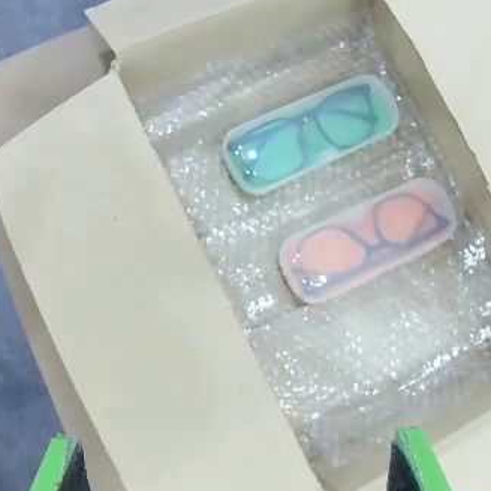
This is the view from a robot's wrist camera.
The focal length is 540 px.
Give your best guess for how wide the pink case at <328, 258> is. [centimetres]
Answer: 6.4 cm
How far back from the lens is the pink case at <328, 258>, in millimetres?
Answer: 467 mm
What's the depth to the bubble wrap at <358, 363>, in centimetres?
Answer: 46.3 cm
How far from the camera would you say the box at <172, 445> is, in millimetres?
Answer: 360 mm
